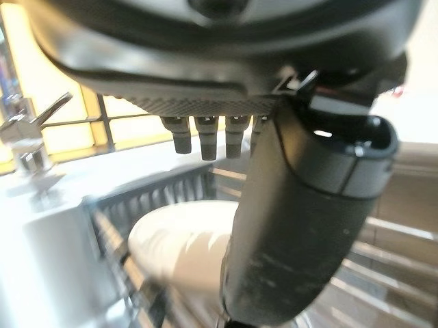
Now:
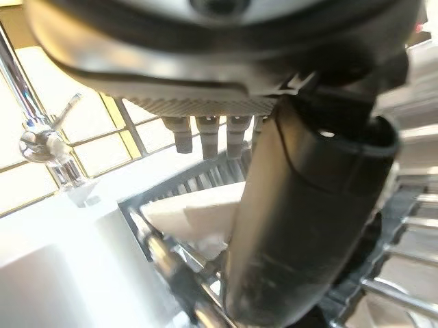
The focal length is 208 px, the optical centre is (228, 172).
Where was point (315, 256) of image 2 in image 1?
on the gripper
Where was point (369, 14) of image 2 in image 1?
on the gripper
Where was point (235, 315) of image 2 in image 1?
on the gripper
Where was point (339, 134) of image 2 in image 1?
on the gripper
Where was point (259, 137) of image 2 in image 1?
on the gripper
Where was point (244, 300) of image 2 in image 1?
on the gripper
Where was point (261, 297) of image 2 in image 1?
on the gripper
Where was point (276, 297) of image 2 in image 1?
on the gripper
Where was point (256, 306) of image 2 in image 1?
on the gripper
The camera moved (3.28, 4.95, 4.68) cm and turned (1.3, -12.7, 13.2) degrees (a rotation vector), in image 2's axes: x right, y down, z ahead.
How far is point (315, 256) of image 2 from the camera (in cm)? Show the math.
In image 1: it moves with the camera, so can't triangulate
Estimated depth: about 6.1 cm
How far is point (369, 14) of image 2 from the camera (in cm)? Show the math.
In image 1: it moves with the camera, so can't triangulate
Estimated depth: about 3.9 cm
